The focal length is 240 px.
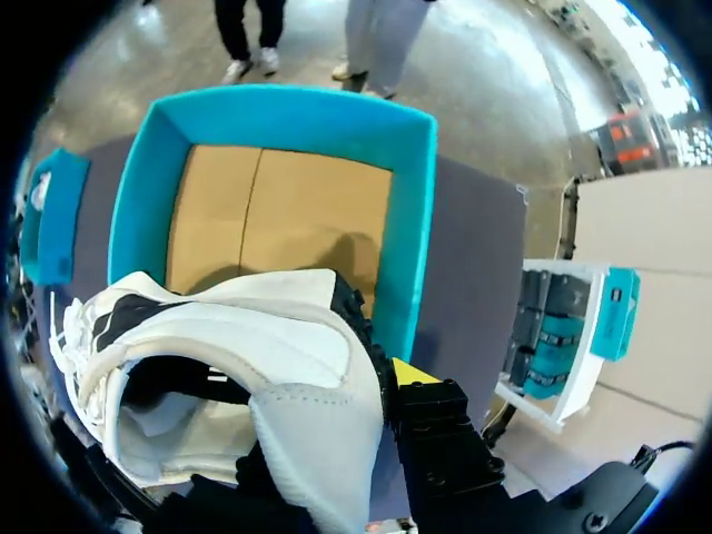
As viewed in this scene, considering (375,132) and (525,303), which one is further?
(525,303)

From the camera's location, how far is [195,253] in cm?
28.6

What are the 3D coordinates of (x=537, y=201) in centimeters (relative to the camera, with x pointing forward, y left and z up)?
(142.5, -129.1, 55.6)

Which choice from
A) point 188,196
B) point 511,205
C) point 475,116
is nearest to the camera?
point 188,196

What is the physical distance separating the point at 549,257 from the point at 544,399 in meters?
1.12

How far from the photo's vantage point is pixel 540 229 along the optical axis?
1.44 meters

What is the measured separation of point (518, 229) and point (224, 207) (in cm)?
55.6

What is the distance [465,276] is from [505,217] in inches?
6.34

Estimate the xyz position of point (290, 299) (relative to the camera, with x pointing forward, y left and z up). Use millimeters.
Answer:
(99, 36, -12)

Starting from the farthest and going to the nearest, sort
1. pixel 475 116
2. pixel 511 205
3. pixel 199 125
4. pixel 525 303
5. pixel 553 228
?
1. pixel 553 228
2. pixel 475 116
3. pixel 525 303
4. pixel 511 205
5. pixel 199 125

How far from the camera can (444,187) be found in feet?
1.24

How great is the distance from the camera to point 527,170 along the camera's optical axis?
1391mm

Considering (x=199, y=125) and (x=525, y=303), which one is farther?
(x=525, y=303)

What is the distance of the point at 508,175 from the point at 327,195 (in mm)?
1556

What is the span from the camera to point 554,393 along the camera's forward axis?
0.87 m

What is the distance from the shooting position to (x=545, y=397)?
0.85 metres

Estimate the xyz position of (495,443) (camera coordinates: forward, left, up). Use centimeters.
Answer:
(135.6, -102.6, -140.5)

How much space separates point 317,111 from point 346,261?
212 mm

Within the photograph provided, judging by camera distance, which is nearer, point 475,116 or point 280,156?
point 280,156

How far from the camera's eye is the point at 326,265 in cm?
33.6

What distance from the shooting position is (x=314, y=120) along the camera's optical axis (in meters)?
0.24

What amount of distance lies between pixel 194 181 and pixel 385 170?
31.5cm

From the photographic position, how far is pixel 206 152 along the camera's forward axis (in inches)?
10.82
